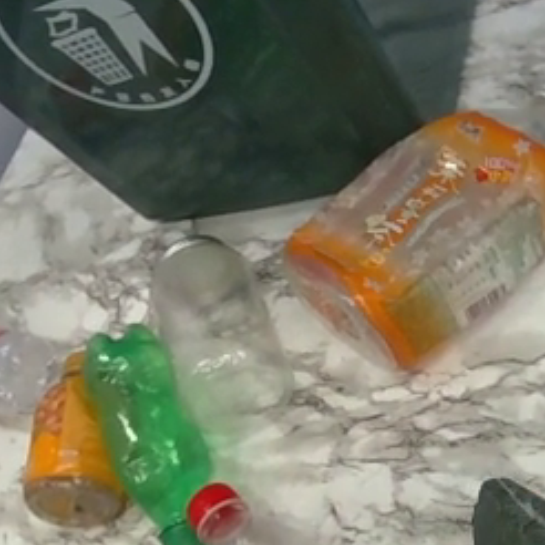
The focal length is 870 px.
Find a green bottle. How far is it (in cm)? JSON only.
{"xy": [158, 448], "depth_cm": 51.9}
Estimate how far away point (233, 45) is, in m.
0.476
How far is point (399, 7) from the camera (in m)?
0.500
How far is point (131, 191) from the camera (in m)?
0.655
